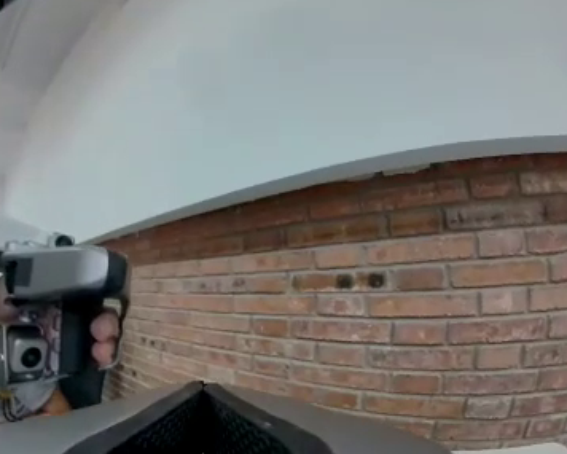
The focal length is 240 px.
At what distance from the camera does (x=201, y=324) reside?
0.76 metres

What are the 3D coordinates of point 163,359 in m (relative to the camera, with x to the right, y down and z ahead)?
(-0.477, 0.554, 0.817)

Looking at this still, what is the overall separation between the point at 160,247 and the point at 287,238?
19.53 inches

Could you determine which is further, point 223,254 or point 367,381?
point 223,254

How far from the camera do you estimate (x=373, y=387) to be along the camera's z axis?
1.678ft

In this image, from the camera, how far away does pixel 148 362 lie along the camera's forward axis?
0.85 m

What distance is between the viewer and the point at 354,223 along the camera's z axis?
57.4cm

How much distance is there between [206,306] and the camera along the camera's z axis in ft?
2.45

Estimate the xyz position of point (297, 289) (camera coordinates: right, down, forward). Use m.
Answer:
(0.039, 0.160, 0.630)

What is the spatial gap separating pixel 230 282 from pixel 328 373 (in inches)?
14.83

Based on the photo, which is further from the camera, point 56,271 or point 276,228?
point 276,228

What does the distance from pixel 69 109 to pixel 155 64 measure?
2.010 ft

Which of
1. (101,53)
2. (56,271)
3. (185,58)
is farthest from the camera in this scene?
(101,53)

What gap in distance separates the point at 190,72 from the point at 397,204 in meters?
0.55

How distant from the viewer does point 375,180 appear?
559 millimetres

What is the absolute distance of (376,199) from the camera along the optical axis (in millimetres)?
554

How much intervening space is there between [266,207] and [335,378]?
1.552ft

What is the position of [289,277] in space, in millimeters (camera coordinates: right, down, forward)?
(17, 132, 634)

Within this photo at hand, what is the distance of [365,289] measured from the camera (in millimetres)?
562

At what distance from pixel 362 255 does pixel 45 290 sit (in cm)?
57.1

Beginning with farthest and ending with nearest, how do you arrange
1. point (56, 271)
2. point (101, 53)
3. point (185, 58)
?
point (101, 53) → point (185, 58) → point (56, 271)

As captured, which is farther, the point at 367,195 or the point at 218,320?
the point at 218,320

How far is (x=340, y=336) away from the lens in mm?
567
